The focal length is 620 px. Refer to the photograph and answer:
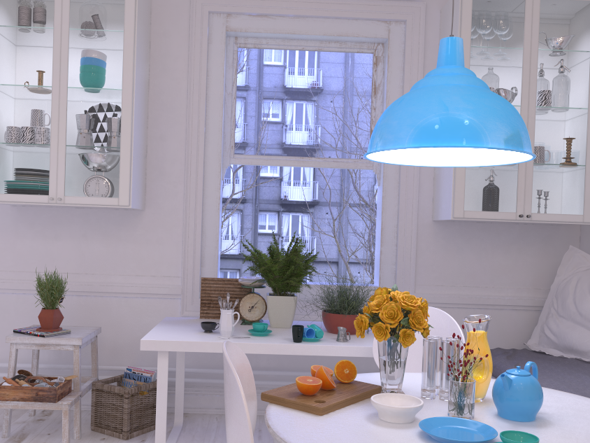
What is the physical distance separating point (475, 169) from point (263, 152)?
132cm

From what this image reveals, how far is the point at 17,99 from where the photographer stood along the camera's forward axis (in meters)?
3.40

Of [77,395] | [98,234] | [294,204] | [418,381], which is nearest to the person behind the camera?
[418,381]

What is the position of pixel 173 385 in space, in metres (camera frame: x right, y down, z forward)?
(-0.76, 1.02, 3.82)

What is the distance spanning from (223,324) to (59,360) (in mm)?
1427

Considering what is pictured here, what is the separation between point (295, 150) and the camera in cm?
402

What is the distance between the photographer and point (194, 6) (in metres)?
3.85

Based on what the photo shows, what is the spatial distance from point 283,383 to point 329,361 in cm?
32

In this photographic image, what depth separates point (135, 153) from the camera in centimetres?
352

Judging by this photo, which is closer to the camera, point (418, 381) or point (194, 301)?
point (418, 381)

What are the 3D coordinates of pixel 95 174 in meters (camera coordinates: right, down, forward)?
(-1.11, -0.26, 3.42)

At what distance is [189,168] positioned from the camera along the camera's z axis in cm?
383

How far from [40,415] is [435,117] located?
2.95 meters

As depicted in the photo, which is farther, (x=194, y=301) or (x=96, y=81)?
(x=194, y=301)

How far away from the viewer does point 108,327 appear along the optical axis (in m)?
3.81

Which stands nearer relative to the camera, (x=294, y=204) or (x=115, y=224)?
(x=115, y=224)

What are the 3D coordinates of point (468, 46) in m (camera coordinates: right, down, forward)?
(0.97, -0.98, 3.53)

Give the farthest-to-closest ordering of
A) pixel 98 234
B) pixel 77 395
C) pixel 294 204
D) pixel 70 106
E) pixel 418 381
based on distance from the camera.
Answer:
pixel 294 204 > pixel 98 234 > pixel 70 106 > pixel 77 395 > pixel 418 381

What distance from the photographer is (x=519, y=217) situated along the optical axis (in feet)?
11.6

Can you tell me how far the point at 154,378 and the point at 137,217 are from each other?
100 cm

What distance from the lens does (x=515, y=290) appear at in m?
3.93

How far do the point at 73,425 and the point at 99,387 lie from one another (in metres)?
0.23

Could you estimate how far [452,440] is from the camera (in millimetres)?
1503
